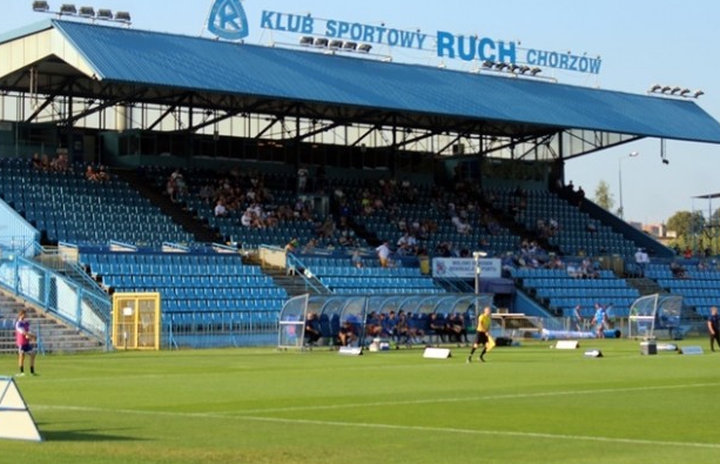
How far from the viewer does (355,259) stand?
220 ft

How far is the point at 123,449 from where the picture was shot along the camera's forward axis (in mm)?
18882

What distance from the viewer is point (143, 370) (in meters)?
38.7

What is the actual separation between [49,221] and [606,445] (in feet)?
150

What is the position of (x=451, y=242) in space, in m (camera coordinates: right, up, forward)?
(4.72, -0.54, 76.13)

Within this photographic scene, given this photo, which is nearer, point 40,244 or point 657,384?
point 657,384

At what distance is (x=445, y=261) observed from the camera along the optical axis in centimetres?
7009

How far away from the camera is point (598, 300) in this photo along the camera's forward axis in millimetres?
73104

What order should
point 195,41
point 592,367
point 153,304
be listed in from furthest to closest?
point 195,41
point 153,304
point 592,367

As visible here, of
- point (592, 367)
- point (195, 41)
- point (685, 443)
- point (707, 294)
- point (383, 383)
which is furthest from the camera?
point (707, 294)

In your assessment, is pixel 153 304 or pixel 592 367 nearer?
pixel 592 367

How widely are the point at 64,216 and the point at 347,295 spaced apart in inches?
622

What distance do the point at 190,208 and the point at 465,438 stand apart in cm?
4963

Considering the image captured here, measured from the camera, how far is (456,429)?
21.6 metres

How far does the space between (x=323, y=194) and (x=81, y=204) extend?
51.3 ft

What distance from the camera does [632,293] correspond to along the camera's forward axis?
249ft

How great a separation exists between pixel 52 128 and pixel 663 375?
42.0 m

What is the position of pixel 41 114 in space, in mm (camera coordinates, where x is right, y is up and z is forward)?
(-15013, 5540, 69574)

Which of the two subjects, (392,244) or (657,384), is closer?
(657,384)

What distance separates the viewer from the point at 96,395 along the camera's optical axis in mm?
29145

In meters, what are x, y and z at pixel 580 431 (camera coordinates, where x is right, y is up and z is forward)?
(3.15, -2.85, 21.09)

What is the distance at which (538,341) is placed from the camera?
62850 millimetres

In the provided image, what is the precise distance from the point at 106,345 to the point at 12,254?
7202mm
